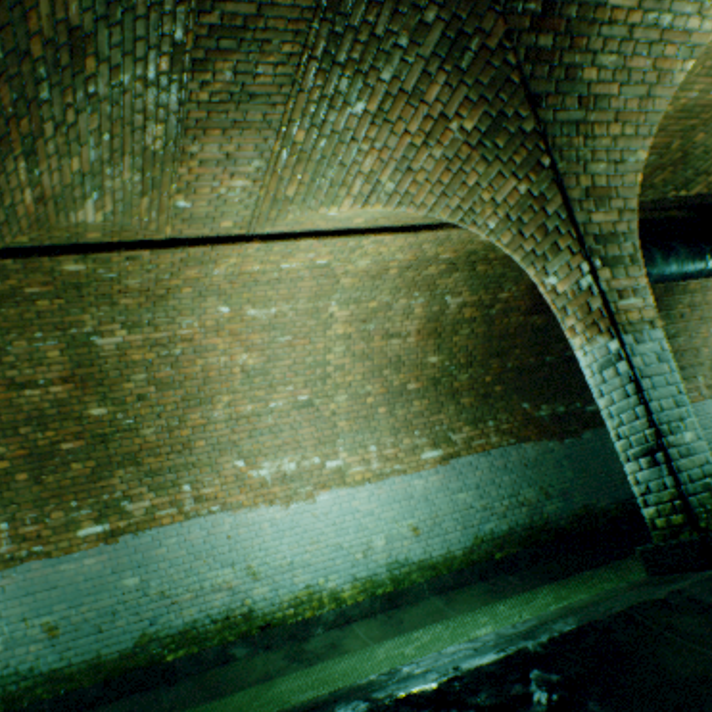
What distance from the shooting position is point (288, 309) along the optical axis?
8.31 meters

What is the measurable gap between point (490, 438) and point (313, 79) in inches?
258

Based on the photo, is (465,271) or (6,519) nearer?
(6,519)

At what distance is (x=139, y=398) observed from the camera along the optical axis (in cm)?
787

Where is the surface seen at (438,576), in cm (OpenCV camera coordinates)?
(120, 325, 866)

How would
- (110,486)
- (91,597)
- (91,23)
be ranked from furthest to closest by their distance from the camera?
(110,486) > (91,597) > (91,23)

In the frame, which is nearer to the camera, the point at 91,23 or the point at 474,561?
the point at 91,23

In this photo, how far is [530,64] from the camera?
468 cm

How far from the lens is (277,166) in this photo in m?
5.92

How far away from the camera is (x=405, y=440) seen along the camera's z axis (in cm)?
945

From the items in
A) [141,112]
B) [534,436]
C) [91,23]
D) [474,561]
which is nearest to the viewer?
[91,23]

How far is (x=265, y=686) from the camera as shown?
6549mm

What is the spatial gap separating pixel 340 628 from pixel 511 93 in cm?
639

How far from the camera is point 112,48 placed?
4147 mm

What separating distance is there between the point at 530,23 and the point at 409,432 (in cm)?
605

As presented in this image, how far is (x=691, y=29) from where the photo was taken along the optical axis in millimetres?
5203

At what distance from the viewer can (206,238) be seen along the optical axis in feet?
21.7

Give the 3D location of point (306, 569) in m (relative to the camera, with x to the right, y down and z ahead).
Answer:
(-0.69, 2.96, 8.15)

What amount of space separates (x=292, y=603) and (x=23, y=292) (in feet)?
16.3

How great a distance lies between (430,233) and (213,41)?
3.79 meters

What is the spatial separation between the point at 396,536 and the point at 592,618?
17.7 feet

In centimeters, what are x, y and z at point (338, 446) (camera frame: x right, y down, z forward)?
(-26, 137, 901)
